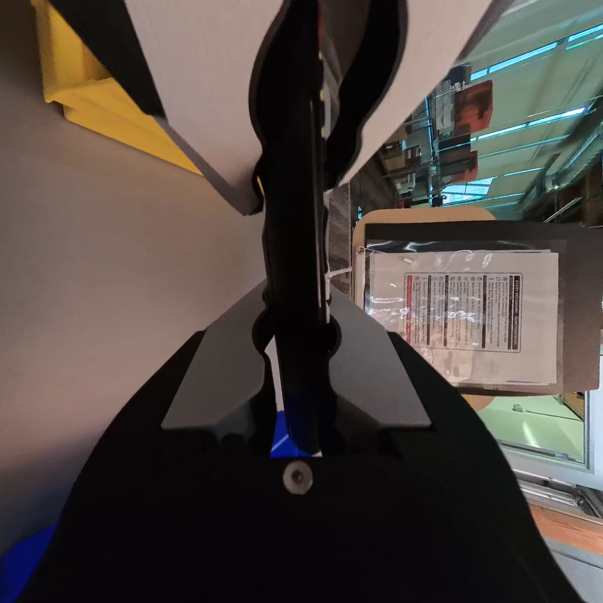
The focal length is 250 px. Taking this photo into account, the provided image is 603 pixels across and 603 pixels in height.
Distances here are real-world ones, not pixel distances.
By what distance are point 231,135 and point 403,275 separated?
0.416 metres

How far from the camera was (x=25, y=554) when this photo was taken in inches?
6.83

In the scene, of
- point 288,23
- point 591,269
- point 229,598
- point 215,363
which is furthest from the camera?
point 591,269

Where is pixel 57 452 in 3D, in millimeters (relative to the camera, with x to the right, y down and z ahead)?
(-195, 121, 202)

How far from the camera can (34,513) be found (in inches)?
7.55

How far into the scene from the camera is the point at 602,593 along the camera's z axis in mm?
3215

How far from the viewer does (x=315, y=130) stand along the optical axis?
0.219 ft

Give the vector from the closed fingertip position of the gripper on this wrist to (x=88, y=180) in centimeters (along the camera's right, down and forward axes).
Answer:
(-18.2, -9.1, 6.5)

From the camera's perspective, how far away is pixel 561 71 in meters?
3.101

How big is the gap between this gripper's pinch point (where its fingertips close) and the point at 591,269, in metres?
0.562

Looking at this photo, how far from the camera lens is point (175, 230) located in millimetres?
289

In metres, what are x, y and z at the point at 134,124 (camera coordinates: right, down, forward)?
(-0.135, -0.143, 0.204)

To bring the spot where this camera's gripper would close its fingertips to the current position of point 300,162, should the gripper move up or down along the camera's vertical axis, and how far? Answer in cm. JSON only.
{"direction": "up", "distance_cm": 2.5}

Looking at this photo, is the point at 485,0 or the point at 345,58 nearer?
the point at 485,0

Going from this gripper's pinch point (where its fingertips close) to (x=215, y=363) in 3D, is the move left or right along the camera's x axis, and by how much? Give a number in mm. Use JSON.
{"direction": "left", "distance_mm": 26}

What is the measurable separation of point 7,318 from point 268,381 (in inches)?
8.79

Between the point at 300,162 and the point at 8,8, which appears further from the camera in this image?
the point at 8,8

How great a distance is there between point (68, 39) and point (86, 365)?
236mm

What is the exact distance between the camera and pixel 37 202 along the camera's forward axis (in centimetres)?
19.1

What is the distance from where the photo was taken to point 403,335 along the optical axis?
42.7 centimetres

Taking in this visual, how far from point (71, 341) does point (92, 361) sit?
0.023 metres

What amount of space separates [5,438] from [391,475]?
0.268 meters

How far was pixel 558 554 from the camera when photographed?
341.6cm

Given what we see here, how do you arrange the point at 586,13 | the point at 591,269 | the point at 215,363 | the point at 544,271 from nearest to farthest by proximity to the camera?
the point at 215,363, the point at 544,271, the point at 591,269, the point at 586,13

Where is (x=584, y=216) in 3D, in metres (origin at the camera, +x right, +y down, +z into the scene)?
(4.968, -1.487, 4.444)

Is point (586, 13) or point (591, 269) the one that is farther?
point (586, 13)

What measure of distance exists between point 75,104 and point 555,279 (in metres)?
0.613
